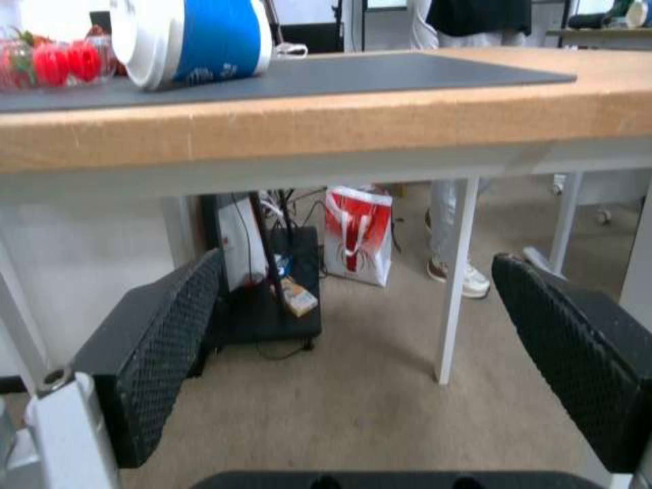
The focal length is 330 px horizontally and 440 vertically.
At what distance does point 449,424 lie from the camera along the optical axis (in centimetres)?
90.8

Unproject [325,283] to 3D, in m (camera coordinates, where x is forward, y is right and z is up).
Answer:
(1.444, -0.001, -0.125)

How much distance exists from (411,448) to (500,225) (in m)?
1.342

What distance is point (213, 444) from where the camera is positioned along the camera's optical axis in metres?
0.884

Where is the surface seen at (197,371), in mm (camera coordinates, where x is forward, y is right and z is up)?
(1061, -415, -306)

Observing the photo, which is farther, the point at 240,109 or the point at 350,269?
the point at 350,269

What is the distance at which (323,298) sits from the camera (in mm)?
1368

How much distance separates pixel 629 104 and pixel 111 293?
1.114m

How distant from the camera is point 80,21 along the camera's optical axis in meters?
0.687

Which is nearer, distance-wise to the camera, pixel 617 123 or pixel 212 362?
pixel 617 123

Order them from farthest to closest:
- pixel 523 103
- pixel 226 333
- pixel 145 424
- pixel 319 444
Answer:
1. pixel 226 333
2. pixel 319 444
3. pixel 523 103
4. pixel 145 424

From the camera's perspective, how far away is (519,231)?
1775mm

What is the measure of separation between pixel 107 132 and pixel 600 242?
212.1 cm

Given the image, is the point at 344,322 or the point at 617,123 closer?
the point at 617,123

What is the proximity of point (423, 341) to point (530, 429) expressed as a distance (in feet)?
1.208

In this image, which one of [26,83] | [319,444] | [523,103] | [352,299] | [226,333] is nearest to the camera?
[523,103]

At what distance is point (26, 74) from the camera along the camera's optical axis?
0.273 meters

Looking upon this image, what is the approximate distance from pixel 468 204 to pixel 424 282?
0.672 m

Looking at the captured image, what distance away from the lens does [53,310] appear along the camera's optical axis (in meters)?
0.953

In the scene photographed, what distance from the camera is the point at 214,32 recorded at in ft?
0.852

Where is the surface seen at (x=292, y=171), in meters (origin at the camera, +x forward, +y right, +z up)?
(0.211, -0.021, 0.036)

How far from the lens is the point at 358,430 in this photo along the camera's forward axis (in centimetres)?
90.3

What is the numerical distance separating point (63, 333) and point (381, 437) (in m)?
0.963
